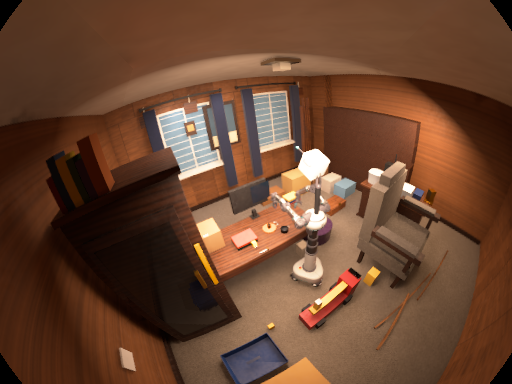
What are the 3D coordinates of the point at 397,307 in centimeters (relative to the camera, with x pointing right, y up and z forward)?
(180.1, -147.0, 148.4)

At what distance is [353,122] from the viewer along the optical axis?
3.351 metres

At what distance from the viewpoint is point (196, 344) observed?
157.0 centimetres

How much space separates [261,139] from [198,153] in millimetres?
1543

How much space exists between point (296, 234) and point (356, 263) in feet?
3.929

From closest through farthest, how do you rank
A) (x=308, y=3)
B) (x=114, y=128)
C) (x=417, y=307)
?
(x=308, y=3) < (x=417, y=307) < (x=114, y=128)

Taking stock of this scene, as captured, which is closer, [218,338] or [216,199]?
[218,338]

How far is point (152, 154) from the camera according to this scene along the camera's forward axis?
121.5 centimetres

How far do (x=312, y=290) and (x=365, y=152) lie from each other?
2.984 meters

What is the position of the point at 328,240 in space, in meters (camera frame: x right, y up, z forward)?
(1.212, -0.810, 2.808)

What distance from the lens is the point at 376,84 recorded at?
111.87 inches

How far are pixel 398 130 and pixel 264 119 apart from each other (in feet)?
9.661

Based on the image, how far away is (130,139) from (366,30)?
12.636 ft

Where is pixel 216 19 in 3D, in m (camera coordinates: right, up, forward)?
(-0.187, 0.817, 0.573)

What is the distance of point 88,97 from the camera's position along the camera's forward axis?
99.4 cm

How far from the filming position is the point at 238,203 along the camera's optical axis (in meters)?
2.292

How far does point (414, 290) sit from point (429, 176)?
7.771ft

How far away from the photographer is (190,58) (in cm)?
116.8

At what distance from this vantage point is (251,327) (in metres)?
1.763

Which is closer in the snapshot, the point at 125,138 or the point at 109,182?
the point at 109,182

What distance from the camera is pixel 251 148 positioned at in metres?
3.976

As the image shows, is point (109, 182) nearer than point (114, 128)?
Yes

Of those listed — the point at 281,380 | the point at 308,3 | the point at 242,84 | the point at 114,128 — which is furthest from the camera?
the point at 242,84
